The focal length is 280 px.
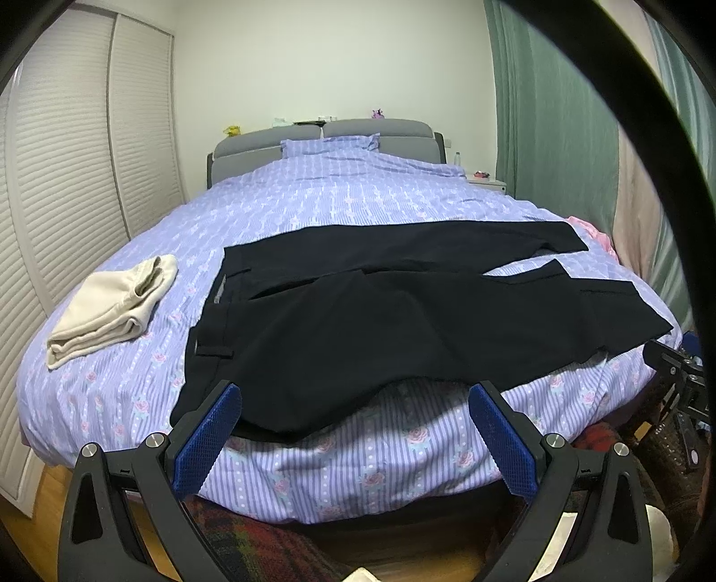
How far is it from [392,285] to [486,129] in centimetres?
246.9

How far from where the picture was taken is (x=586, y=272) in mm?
460

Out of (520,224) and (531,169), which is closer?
(520,224)

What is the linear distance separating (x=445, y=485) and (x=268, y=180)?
62.94 inches

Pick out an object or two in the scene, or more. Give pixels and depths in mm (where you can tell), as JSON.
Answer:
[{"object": "bed", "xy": [358, 466], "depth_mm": 248}, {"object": "black pants", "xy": [381, 323], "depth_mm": 334}, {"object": "folded cream garment", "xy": [111, 309]}]

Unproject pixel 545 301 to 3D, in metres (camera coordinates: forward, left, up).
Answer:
(0.367, -0.304, 0.010)

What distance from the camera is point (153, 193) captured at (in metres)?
1.565

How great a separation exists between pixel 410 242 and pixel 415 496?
46.2 centimetres

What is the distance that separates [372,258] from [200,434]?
443 mm

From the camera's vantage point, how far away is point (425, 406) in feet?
0.933

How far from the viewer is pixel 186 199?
6.863 feet

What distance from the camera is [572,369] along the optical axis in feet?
0.942

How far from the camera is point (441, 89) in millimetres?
1728

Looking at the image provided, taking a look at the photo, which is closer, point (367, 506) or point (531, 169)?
point (367, 506)

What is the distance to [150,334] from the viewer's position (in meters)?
0.364

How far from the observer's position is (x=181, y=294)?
17.57 inches

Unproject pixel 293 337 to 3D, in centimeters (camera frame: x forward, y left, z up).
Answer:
(31.9, 7.5, -3.5)

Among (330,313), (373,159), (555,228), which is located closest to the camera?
(330,313)
